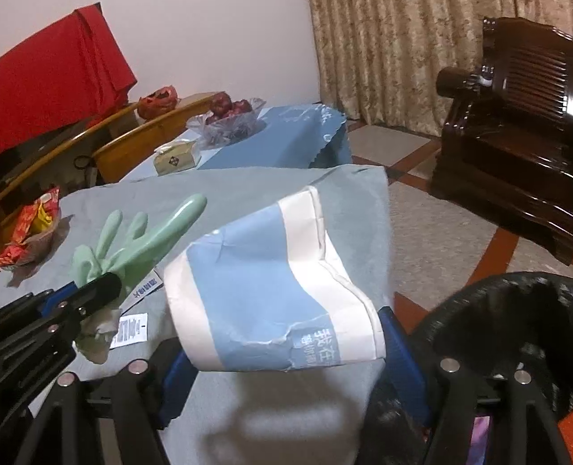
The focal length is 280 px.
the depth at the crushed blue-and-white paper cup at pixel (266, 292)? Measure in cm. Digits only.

10.1

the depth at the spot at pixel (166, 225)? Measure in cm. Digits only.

17.9

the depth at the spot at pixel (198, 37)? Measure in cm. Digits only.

151.0

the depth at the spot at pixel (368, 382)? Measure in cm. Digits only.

19.2

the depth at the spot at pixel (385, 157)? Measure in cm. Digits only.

163.9

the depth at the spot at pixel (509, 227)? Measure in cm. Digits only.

94.1

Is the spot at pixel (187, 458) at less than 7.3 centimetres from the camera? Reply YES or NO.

NO

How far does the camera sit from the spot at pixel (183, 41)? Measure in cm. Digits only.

146.1

